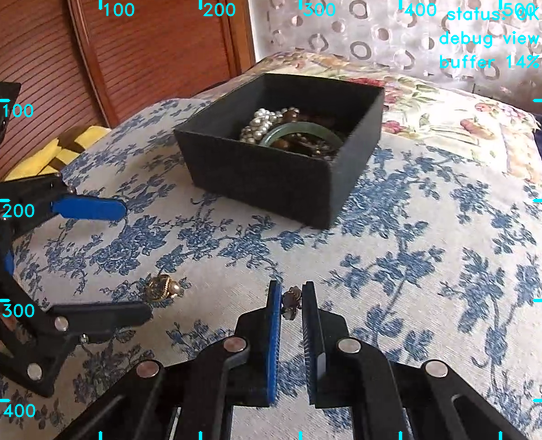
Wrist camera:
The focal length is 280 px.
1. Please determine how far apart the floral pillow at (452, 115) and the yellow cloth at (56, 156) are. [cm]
123.5 centimetres
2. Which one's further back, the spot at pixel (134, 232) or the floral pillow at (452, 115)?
the floral pillow at (452, 115)
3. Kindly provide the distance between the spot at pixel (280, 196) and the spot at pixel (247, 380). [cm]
12.8 centimetres
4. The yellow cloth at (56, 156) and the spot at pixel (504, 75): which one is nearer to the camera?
the yellow cloth at (56, 156)
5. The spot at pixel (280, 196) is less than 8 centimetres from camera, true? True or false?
false
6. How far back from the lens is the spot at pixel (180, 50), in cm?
94.9 centimetres
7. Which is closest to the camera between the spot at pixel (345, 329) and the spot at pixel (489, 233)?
the spot at pixel (345, 329)
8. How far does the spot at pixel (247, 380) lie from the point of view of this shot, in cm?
7.0 centimetres
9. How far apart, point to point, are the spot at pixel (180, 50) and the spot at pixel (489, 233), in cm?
118.2 centimetres
